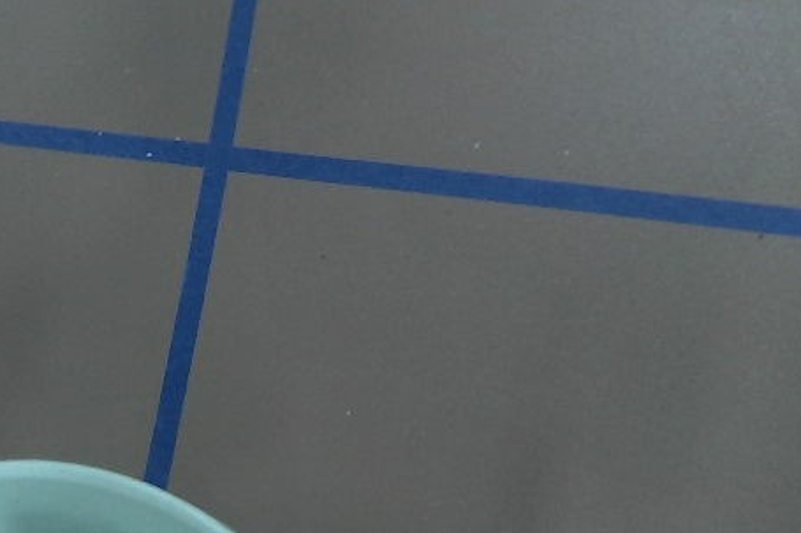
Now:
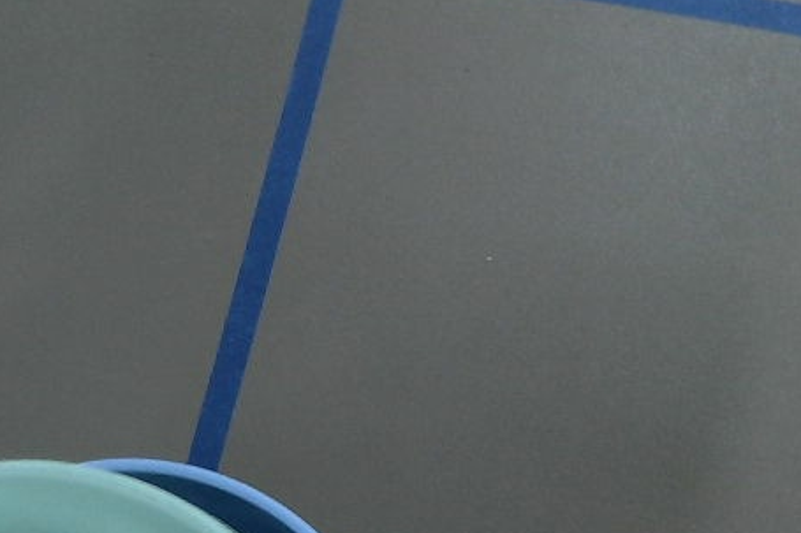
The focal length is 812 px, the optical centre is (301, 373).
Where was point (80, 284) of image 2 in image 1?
[31, 447]
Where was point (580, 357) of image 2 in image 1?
[424, 491]
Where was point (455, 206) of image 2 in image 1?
[319, 370]
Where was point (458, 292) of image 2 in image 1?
[325, 441]
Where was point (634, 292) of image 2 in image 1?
[465, 435]
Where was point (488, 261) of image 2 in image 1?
[348, 414]
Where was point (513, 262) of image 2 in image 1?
[367, 415]
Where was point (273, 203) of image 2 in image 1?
[177, 374]
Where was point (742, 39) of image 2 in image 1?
[545, 217]
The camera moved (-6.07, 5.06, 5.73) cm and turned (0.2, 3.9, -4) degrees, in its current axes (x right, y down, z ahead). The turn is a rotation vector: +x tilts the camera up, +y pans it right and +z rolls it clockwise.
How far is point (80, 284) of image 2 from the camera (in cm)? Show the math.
Match in image 1: (31, 447)
Lens distortion: small
Without the rotation = (31, 447) rotated by (-0.2, -3.9, 4) degrees = (-37, 430)
Disparity in y = 430 - 284 = 146 px
Pixels from centre = 430 - 373 = 57 px
Depth = (focal length × move down - pixels from centre × move ahead) / disparity = (812 × 5.06 - 57 × 5.73) / 146 = (4108.72 - 326.61) / 146 = 3782.11 / 146 = 25.9 cm
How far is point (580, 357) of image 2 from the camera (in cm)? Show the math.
Match in image 1: (424, 491)
Lens distortion: small
Without the rotation = (424, 491) rotated by (-0.2, -3.9, 4) degrees = (360, 499)
Disparity in x = 360 - 580 = -220 px
Pixels from centre = 360 - 301 = 59 px
Depth = (focal length × move right - pixels from centre × move ahead) / disparity = (812 × (-6.07) - 59 × 5.73) / (-220) = (-4928.84 - 338.07) / (-220) = -5266.91 / (-220) = 23.9 cm
